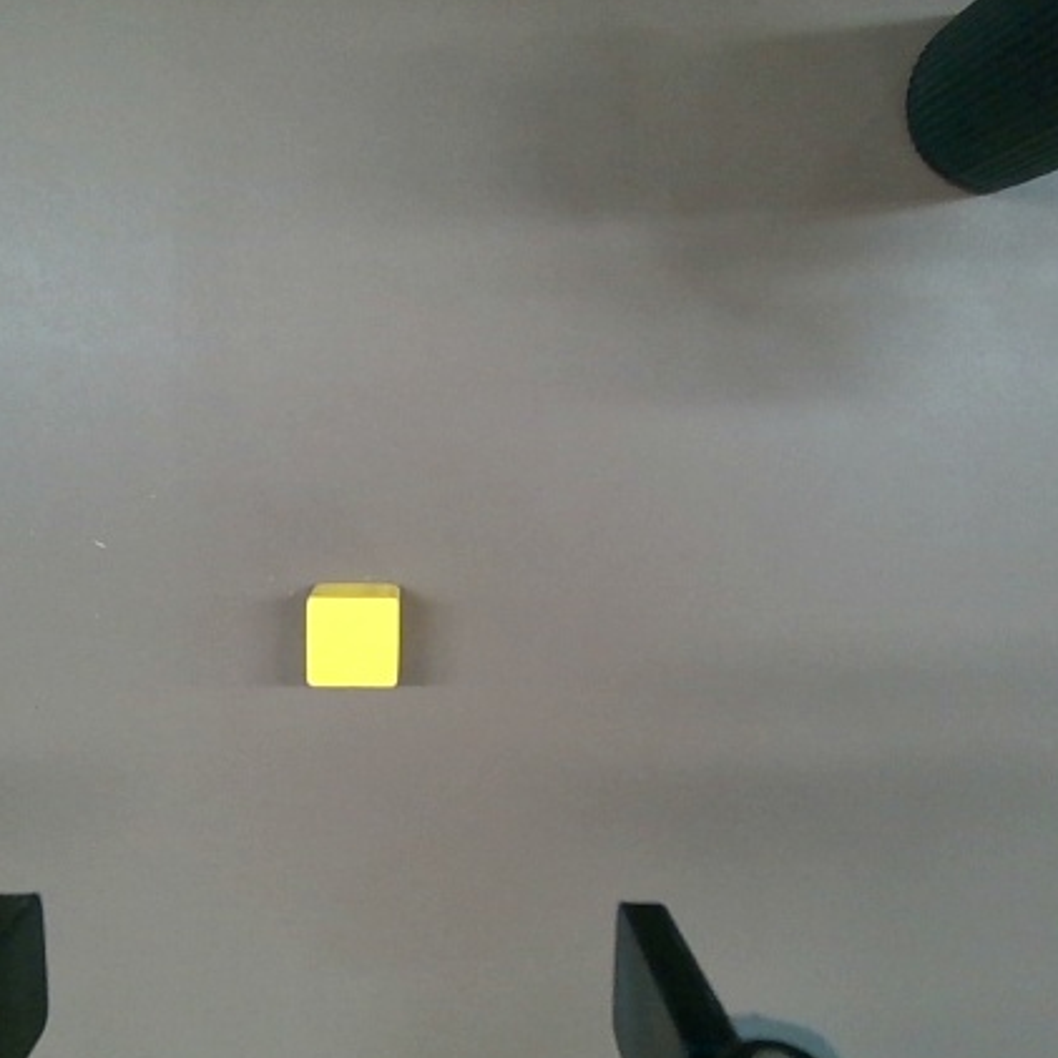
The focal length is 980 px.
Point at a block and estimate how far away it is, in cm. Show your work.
Position in the image: (353, 634)
Edge pixels: (354, 584), (354, 687)
Apparent size = 687 - 584 = 103 px
True size ≈ 5.6 cm
Depth = focal length × true size / apparent size = 980 × 5.6 / 103 = 53.3 cm
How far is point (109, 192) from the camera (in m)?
0.54
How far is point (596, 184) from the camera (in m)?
0.53
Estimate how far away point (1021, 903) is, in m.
0.59
